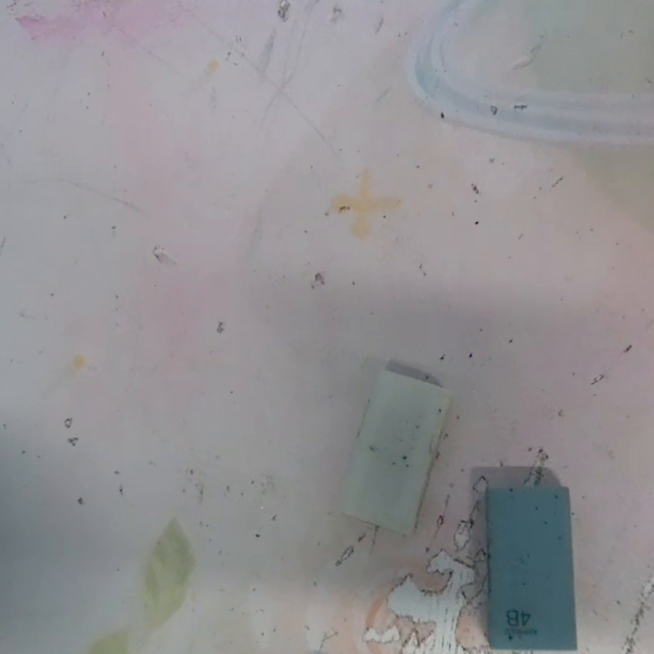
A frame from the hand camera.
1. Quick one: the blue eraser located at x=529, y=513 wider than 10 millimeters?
Yep
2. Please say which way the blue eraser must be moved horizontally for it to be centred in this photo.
Left
